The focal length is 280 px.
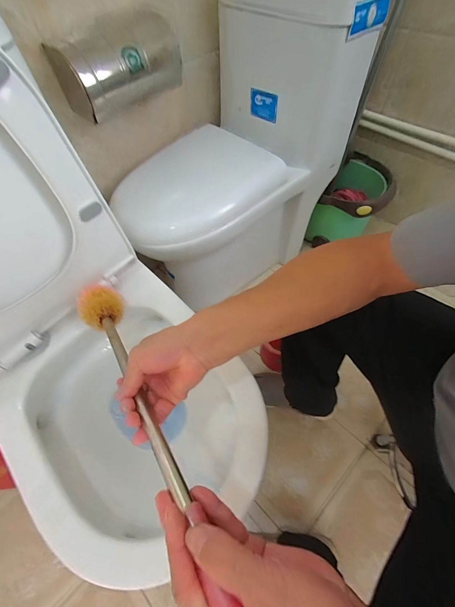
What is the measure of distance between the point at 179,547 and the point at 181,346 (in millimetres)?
168

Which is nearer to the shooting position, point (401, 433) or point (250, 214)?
point (401, 433)

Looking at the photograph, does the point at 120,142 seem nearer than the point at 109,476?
No

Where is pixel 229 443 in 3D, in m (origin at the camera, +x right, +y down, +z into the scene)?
(0.004, 0.234, 0.455)

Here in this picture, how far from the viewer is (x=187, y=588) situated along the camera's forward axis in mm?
176

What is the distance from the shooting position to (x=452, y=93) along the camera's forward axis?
80.7 centimetres

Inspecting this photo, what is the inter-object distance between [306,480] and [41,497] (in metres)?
0.60

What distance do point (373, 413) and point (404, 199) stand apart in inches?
30.87

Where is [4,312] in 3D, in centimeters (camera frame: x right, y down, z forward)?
(-33.6, 1.4, 41.7)

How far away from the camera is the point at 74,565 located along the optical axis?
33.3 cm

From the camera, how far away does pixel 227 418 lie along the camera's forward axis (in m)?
0.48

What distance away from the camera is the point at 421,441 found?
1.536 ft

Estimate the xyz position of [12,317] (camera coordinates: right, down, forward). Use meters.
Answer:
(-0.335, 0.023, 0.430)

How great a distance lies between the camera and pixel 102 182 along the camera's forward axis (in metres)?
0.80

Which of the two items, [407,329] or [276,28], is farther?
[276,28]

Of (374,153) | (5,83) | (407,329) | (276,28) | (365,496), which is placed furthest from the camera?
(374,153)

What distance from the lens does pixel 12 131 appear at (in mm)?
351

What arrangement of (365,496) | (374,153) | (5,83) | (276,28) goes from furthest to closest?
(374,153) → (365,496) → (276,28) → (5,83)

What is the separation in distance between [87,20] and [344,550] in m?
1.26

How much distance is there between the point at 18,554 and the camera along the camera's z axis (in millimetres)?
648

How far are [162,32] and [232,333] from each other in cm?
71.6

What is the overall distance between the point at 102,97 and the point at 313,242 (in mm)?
850

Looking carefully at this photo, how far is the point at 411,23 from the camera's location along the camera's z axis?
82.7 cm
